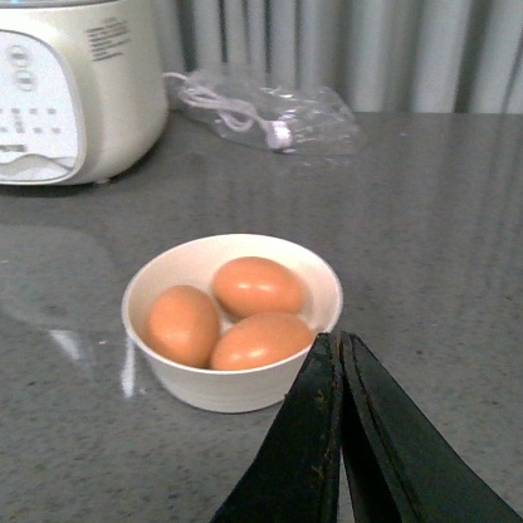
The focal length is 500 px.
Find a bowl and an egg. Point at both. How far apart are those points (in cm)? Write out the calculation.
Bowl: pixel (191, 263), depth: about 31.6 cm
Egg: pixel (264, 338), depth: about 25.1 cm
Difference in the image plane: about 5.9 cm
Depth difference = 31.6 - 25.1 = 6.5 cm
Total distance = sqrt(difference in the image plane^2 + depth difference^2) = sqrt(5.9^2 + 6.5^2) = 8.8 cm
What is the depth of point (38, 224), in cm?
43.0
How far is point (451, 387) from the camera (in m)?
0.28
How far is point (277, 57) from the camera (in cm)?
65.6
